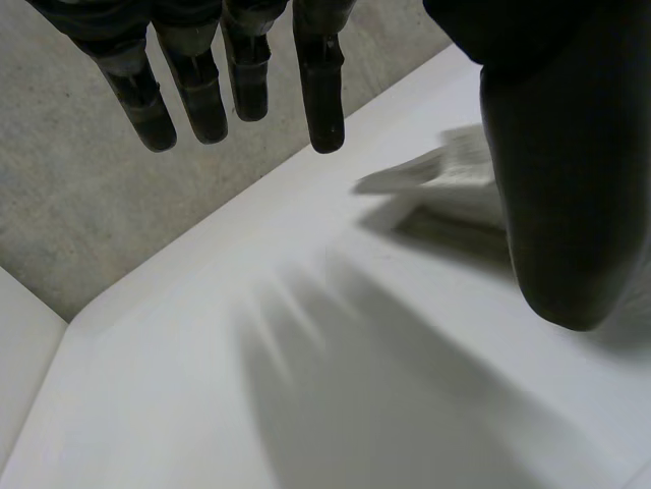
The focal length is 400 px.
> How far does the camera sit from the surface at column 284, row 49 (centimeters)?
55.3 cm
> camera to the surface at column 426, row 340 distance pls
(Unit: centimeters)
19.1 cm
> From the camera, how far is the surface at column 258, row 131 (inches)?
22.6 in
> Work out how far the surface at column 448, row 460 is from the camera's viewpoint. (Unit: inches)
5.6 in
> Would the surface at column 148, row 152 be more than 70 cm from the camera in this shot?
no
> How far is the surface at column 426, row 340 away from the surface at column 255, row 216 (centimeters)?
32.1 cm
